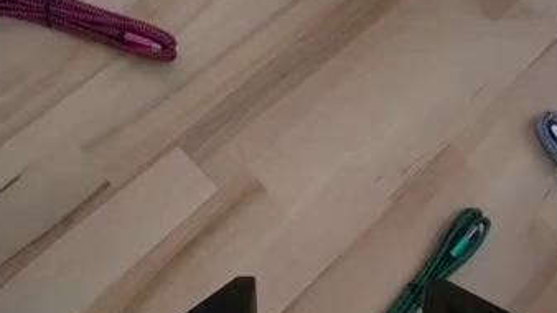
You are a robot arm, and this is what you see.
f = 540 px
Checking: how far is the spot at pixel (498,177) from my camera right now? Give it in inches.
Around 16.8 in.

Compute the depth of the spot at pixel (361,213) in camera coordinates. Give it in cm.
Around 39.3 cm.

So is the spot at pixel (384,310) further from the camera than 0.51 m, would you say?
No.

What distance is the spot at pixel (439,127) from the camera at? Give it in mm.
Around 424 mm.

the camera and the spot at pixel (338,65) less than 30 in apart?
Yes.

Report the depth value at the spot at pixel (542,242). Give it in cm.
Around 42.3 cm.

